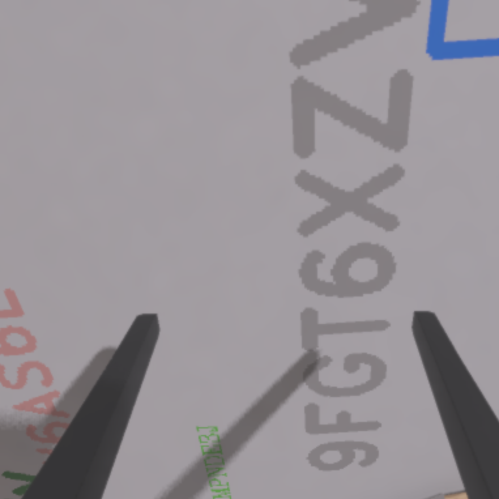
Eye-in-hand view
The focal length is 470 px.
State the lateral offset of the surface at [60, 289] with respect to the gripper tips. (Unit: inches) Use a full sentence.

In the left-right direction, the surface at [60, 289] is displaced from the claw by 2.3 in to the left.

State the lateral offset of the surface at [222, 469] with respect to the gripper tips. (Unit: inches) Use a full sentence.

In the left-right direction, the surface at [222, 469] is displaced from the claw by 0.9 in to the left.

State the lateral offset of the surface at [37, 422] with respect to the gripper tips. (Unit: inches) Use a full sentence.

In the left-right direction, the surface at [37, 422] is displaced from the claw by 3.1 in to the left.

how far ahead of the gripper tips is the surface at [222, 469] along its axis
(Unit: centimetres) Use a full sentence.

Moving straight along its axis, the tool tip reaches the level of the surface at [222, 469] after 2.3 cm.

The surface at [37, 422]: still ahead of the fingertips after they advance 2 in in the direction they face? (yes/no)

no

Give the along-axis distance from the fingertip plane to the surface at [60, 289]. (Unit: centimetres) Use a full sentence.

The fingertips would draw level with the surface at [60, 289] after a forward move of 1.7 cm.

